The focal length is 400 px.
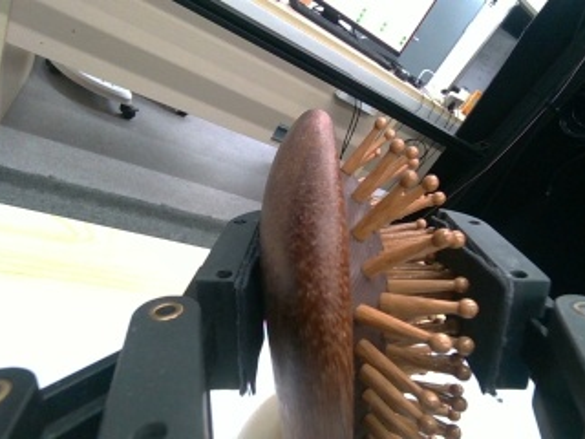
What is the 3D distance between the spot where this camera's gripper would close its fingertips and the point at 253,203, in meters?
1.592

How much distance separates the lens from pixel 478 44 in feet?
14.694

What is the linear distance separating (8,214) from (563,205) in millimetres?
1429

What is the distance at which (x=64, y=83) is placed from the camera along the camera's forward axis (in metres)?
1.629

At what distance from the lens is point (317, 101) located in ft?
4.406

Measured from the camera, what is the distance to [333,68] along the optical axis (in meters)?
0.954

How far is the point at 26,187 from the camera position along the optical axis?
44.60 inches

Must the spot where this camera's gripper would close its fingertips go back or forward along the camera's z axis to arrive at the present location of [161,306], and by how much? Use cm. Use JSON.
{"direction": "back", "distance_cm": 4.0}

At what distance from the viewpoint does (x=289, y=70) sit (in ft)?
4.099

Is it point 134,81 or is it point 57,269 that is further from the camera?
point 134,81

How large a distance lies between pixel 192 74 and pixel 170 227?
489 millimetres

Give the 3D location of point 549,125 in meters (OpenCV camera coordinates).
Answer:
(0.809, -0.297, 1.198)

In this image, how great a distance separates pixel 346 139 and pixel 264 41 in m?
0.646

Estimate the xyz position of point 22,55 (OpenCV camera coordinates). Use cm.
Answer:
(-86.9, -52.9, 131.1)

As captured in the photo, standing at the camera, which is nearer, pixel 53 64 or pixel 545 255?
pixel 545 255

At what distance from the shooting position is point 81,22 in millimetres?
1059

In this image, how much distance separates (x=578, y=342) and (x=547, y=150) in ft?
4.726

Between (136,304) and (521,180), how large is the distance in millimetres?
1358

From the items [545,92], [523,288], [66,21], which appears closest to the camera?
[523,288]

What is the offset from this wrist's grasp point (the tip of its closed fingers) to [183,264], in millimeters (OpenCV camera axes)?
(-111, 33, 238)

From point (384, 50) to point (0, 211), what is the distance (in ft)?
5.140

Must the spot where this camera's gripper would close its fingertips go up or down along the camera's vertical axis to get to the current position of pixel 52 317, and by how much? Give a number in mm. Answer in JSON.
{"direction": "down", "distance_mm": 52}

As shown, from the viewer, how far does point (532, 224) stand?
1.298 metres

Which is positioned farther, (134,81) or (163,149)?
(163,149)

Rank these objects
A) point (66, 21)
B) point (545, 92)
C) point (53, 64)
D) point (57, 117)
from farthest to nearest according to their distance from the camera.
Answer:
point (53, 64) > point (57, 117) > point (545, 92) > point (66, 21)

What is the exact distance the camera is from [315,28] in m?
1.232

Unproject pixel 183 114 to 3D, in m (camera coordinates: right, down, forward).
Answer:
(-0.528, -0.514, 1.958)
